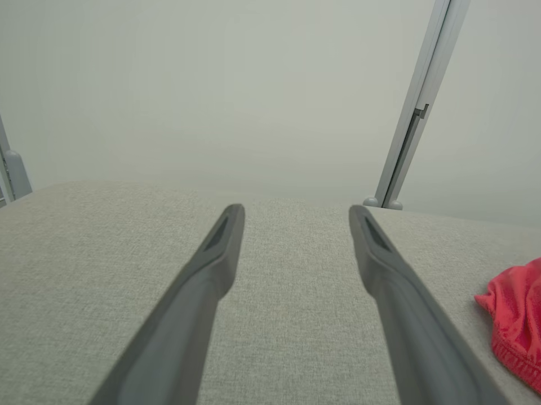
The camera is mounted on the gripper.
1. What depth does the camera see pixel [363, 317] at? Roughly is fine.
24 cm
2. Which of pixel [435, 206] or pixel [83, 44] is the shorter distance from the camera?
pixel [83, 44]
3. So how far away from us is pixel [191, 208] in this picture? Roughly is fine.
39 cm
4. What's the camera's distance to pixel [140, 166]? Roughly is fine.
75 cm
5. what is distance of pixel [138, 225] to the camera
Roughly is fine.
34 cm
6. What's the distance from my viewpoint to pixel [229, 367]? Roughly is fine.
20 cm
7. how far is it pixel [435, 206] to pixel [83, 44]
Roughly is fine.
94 cm
8. How far do you reckon pixel [191, 208] is from pixel [363, 317]? Roughly is fine.
26 cm
